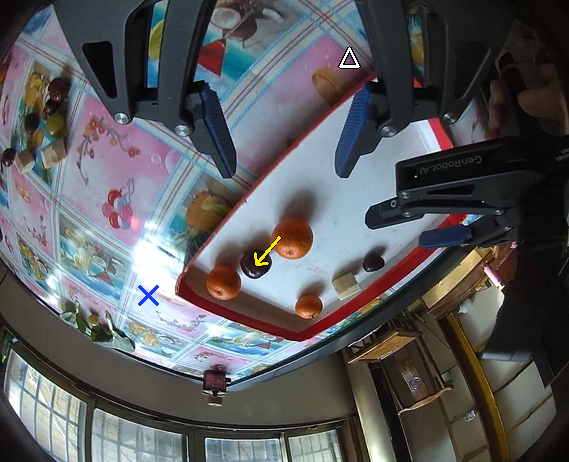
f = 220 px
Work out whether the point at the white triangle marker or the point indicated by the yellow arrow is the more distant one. the point indicated by the yellow arrow
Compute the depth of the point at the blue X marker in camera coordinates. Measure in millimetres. 251 mm
